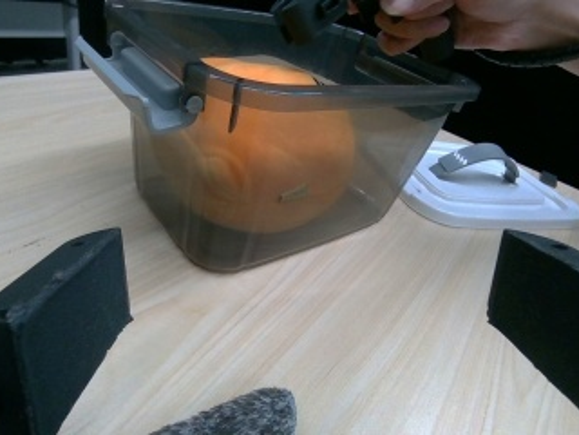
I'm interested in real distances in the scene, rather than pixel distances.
The Euclidean distance from the point at (294, 299) to the point at (324, 343) measures 1.4 in.
The distance between the lens and the point at (462, 140) is 23.5 in.
The image puts the point at (359, 318) at a depth of 10.0 in.
The camera is separated from the point at (556, 341) by 2.9 in.
